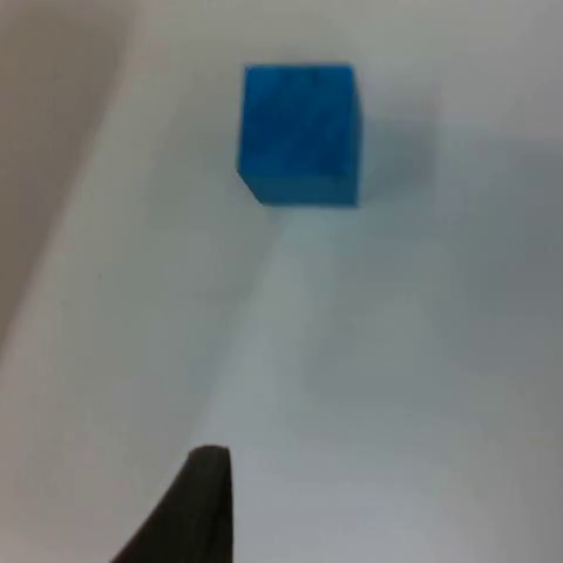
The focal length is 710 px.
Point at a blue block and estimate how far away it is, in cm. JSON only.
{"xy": [300, 133], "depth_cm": 29.4}
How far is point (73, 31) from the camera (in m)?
0.380
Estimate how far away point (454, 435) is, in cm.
30.3
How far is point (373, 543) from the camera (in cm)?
30.1
